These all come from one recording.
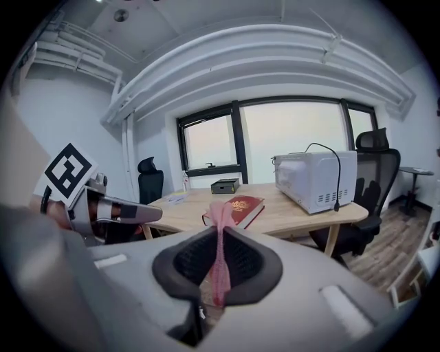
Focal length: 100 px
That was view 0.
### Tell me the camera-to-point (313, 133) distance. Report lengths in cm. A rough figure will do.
108cm

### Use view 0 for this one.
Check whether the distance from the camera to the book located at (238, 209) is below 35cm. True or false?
false

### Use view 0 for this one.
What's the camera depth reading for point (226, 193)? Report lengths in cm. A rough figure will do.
83cm

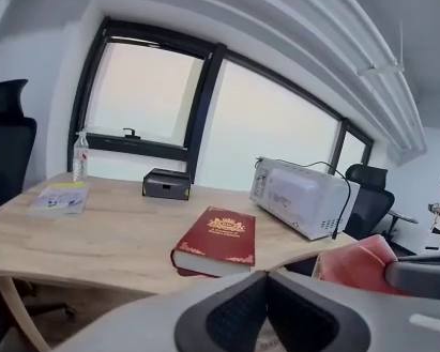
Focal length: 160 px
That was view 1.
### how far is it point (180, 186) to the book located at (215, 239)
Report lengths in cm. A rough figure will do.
39cm

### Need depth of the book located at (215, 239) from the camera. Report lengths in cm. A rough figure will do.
38cm

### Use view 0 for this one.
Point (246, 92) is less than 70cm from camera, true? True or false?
false

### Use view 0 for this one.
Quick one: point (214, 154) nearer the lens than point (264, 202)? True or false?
false

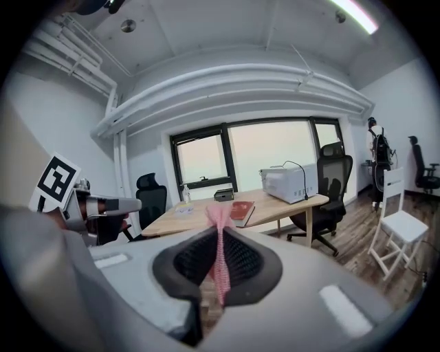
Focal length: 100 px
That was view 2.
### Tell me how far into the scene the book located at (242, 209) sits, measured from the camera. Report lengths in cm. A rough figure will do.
65cm

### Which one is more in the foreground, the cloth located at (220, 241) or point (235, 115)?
the cloth located at (220, 241)

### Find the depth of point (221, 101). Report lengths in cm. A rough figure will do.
129cm

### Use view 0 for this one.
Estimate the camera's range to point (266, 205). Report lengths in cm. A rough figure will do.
52cm

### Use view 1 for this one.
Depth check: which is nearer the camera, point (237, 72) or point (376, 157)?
point (237, 72)

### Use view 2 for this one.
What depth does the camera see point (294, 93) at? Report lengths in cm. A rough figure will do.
117cm

